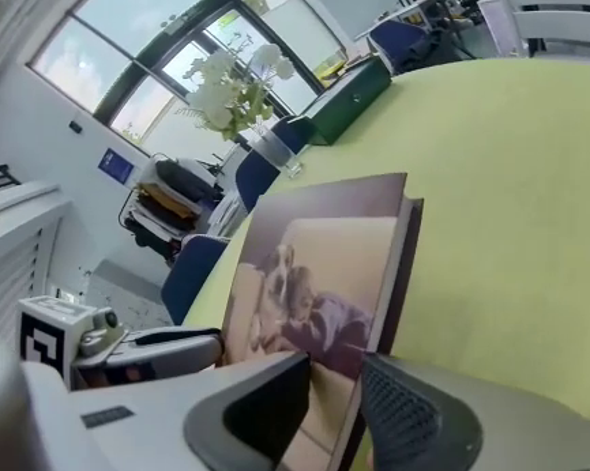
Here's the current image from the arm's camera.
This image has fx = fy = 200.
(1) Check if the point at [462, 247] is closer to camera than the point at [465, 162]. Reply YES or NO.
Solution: YES.
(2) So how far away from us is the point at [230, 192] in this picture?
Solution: Approximately 227.3 cm.
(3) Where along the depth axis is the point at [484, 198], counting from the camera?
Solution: Approximately 13.7 cm.
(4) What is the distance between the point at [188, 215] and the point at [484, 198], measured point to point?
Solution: Approximately 276.4 cm.
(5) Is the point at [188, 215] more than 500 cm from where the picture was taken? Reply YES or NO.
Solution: NO.
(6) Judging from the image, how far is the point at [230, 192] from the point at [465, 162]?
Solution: Approximately 231.4 cm.
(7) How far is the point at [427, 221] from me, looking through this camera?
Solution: Approximately 17.5 cm.
